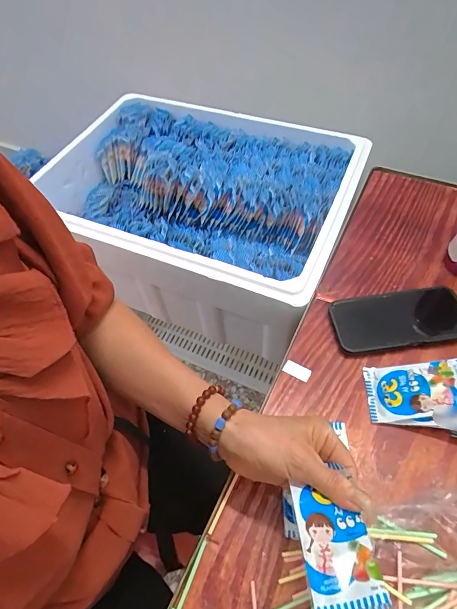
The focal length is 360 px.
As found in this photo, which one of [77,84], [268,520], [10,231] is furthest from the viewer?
[77,84]

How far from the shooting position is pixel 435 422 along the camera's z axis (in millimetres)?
380

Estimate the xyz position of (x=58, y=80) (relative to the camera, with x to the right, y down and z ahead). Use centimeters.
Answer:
(-47.4, -62.5, 101.2)

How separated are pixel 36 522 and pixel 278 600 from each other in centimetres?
23.0

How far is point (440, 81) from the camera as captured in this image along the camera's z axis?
49.4 centimetres

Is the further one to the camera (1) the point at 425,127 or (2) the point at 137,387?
(1) the point at 425,127

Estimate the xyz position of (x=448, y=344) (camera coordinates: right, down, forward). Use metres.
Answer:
(0.271, 0.050, 0.448)

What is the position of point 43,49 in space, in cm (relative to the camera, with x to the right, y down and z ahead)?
(-49.0, -67.5, 96.2)

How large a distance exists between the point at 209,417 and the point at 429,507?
0.744ft

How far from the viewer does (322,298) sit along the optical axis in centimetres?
50.8

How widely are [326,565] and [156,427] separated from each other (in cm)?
29.2

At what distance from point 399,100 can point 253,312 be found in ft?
1.38

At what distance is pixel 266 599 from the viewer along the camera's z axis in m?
0.32

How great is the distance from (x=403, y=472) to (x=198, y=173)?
0.60 m

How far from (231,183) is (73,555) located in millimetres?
612

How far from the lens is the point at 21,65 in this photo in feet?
3.28

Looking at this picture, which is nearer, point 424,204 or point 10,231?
point 10,231

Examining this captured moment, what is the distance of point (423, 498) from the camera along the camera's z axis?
352mm

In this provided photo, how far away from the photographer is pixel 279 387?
43.5 cm

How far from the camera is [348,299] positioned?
1.621 ft

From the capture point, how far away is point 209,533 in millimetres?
353

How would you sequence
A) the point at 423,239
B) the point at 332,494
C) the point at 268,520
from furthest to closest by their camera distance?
the point at 423,239 > the point at 268,520 > the point at 332,494

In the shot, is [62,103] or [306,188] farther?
[62,103]
